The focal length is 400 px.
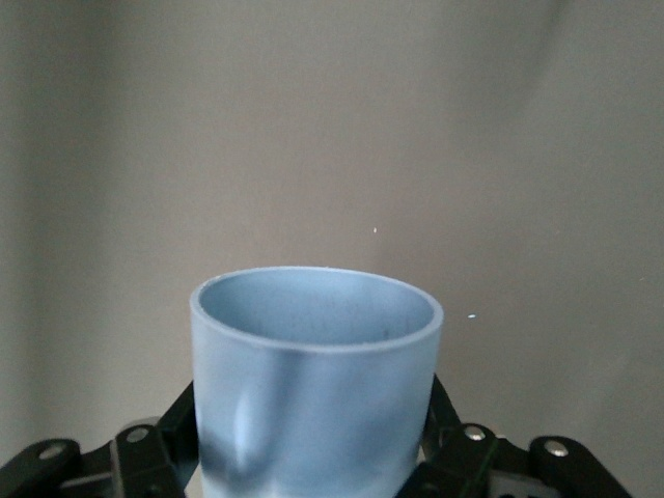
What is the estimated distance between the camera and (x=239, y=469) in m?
0.110

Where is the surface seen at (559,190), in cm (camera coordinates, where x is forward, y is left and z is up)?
(41.8, -23.5, 6.3)

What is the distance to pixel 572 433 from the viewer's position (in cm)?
53.8

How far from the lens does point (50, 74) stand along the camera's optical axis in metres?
0.398

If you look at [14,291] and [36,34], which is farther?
[14,291]

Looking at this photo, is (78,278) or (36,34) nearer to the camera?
(36,34)

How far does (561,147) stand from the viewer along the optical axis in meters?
0.402

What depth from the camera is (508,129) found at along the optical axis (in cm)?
39.7

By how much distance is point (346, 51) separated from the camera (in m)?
0.377

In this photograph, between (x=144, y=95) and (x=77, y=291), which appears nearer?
(x=144, y=95)

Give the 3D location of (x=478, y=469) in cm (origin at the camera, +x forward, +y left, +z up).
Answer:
(9.4, -3.4, -5.2)

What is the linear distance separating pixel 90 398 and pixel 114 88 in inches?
16.66

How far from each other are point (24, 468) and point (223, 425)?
46 millimetres

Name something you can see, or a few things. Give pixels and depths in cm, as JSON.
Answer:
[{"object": "cup", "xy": [312, 385], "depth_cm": 9.8}]

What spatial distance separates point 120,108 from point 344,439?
0.423 metres

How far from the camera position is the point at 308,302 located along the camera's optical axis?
17.1cm

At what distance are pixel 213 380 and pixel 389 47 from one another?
1.177ft

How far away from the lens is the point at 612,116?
388 millimetres
